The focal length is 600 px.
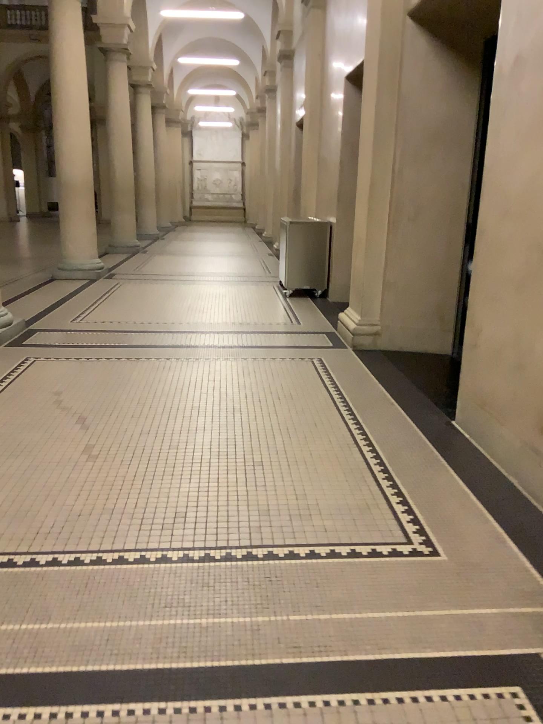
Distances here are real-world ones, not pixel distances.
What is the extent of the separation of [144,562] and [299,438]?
1.32 m

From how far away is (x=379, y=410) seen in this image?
3.78m

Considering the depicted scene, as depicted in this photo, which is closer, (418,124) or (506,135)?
(506,135)

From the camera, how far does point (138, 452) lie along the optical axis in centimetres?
309

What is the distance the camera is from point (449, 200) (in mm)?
4973

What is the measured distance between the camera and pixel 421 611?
76.7 inches

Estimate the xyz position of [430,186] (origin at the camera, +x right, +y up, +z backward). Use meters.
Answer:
(1.32, 1.39, -4.95)

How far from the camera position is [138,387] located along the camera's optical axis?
13.4ft

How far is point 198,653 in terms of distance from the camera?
5.74 ft

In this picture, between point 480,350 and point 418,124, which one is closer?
point 480,350

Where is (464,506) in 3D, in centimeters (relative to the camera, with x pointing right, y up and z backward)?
(84, -66, -261)

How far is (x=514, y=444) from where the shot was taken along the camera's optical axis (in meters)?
2.86

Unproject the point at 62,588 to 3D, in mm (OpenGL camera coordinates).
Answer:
(-704, -792, -2021)

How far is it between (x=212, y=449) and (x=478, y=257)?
5.82 feet

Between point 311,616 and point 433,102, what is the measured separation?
167 inches

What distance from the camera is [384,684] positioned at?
1.65m

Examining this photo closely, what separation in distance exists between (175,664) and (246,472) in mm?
1238

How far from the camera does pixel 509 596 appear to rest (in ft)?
6.60

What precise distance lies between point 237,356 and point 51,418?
1.76 meters

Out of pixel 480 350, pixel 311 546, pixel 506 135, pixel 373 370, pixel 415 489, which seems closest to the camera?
pixel 311 546

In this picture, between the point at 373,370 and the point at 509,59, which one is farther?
the point at 373,370

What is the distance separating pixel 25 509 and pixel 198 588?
941 millimetres

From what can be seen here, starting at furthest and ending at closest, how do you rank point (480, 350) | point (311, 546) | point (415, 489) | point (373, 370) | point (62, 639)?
point (373, 370) > point (480, 350) > point (415, 489) > point (311, 546) > point (62, 639)
